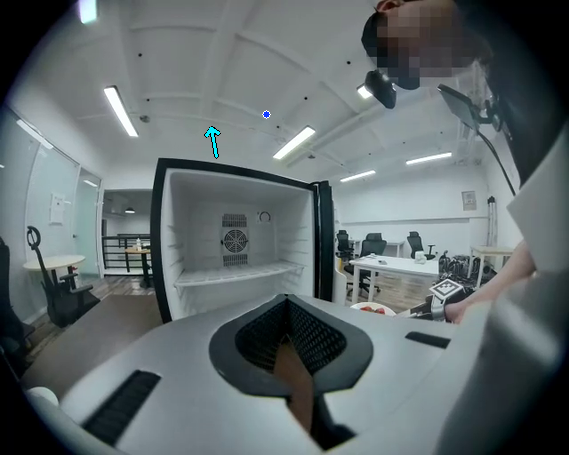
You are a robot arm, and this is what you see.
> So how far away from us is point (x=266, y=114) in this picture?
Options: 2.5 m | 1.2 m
2.5 m
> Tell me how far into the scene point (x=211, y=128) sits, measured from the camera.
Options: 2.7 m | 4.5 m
2.7 m
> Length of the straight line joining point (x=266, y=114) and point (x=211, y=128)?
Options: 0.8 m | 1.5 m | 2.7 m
1.5 m
